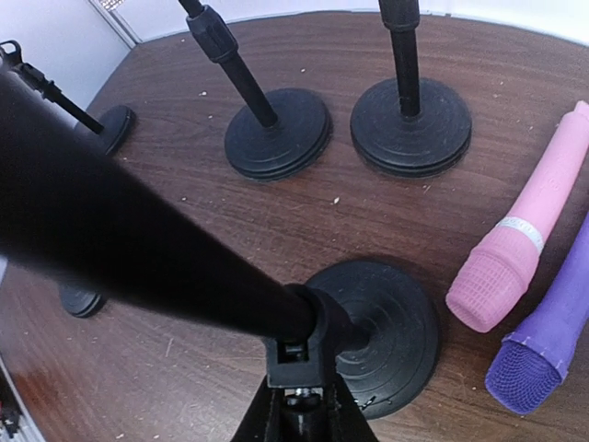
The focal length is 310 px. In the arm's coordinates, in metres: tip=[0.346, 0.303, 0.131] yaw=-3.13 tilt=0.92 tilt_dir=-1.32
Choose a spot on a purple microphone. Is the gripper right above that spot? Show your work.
Purple microphone: at (530, 364)
Where the gripper would land: (352, 374)
Offset right in the image ≈ 0.107 m
Offset up in the image ≈ -0.009 m, after correcting for the viewing angle (in raw pixels, the point is above the landing spot)
Image right, in the arm's axes = (cos(yaw), sin(yaw)) = (cos(-3.13), sin(-3.13)) = (-1.000, -0.012)
Image up, in the arm's axes = (-sin(yaw), cos(yaw)) = (0.012, -1.000)
Move = offset right × image right + offset up × image up = 0.107 × (-1.000, -0.012) + (-0.009) × (0.012, -1.000) = (-0.107, 0.008) m
Goal = tip + move = (0.346, 0.303) + (-0.107, 0.008) = (0.239, 0.311) m
Length of the move = √((-0.107)² + 0.008²) = 0.107 m
Lined up (within 0.02 m)? 0.107 ≥ 0.02, so no
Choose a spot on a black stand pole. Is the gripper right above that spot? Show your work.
Black stand pole: at (411, 126)
Where the gripper would land: (352, 374)
Offset right in the image ≈ 0.065 m
Offset up in the image ≈ 0.179 m
Image right, in the arm's axes = (cos(yaw), sin(yaw)) = (cos(-3.13), sin(-3.13)) = (-1.000, -0.012)
Image up, in the arm's axes = (-sin(yaw), cos(yaw)) = (0.012, -1.000)
Move = offset right × image right + offset up × image up = 0.065 × (-1.000, -0.012) + 0.179 × (0.012, -1.000) = (-0.063, -0.180) m
Goal = tip + move = (0.346, 0.303) + (-0.063, -0.180) = (0.283, 0.123) m
Length of the move = √((-0.063)² + (-0.180)²) = 0.191 m
Lined up (within 0.02 m)? 0.191 ≥ 0.02, so no
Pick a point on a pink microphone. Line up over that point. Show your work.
Pink microphone: at (495, 275)
Where the gripper would land: (352, 374)
Offset right in the image ≈ 0.093 m
Offset up in the image ≈ 0.046 m
Image right, in the arm's axes = (cos(yaw), sin(yaw)) = (cos(-3.13), sin(-3.13)) = (-1.000, -0.012)
Image up, in the arm's axes = (-sin(yaw), cos(yaw)) = (0.012, -1.000)
Move = offset right × image right + offset up × image up = 0.093 × (-1.000, -0.012) + 0.046 × (0.012, -1.000) = (-0.092, -0.047) m
Goal = tip + move = (0.346, 0.303) + (-0.092, -0.047) = (0.254, 0.256) m
Length of the move = √((-0.092)² + (-0.047)²) = 0.103 m
Lined up before the move (within 0.02 m)? 0.103 ≥ 0.02, so no
